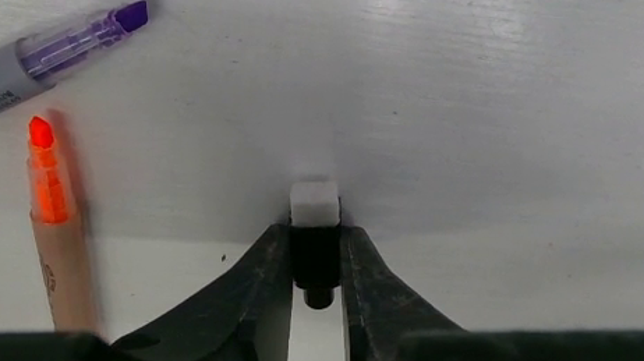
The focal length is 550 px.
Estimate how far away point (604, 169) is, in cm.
14.4
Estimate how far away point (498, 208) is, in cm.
14.9
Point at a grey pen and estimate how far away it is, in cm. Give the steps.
Location: (24, 68)
Edge pixels: (0, 49), (24, 99)
Span in the image = √((24 − 0)² + (99 − 49)²) = 55 px
Real span ≈ 1.0 cm
Depth = focal length × real span ÷ span in the image = 550 × 1.0 ÷ 55 = 10.0 cm
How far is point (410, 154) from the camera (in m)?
0.135
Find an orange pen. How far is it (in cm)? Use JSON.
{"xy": [56, 218], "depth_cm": 12.8}
